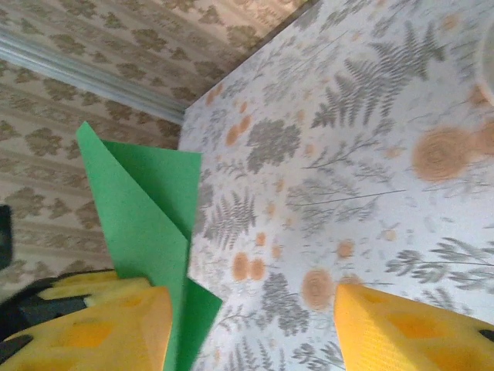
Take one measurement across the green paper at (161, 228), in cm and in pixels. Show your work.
Actual span ≈ 15.4 cm
Edges: (138, 145), (196, 355)
Span in the image = √((196 - 138)² + (355 - 145)²) = 218 px
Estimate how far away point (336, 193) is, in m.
0.32
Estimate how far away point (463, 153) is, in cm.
23.0
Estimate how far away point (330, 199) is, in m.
0.33
